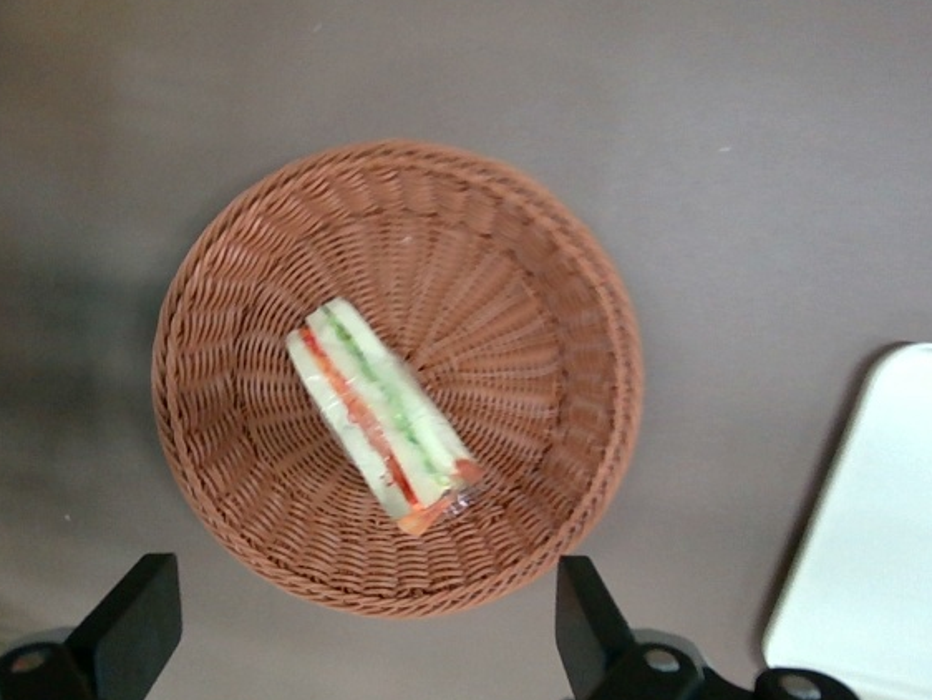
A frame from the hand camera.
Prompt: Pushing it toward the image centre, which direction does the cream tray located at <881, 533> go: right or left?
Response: left

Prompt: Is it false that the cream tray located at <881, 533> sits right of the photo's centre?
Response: no

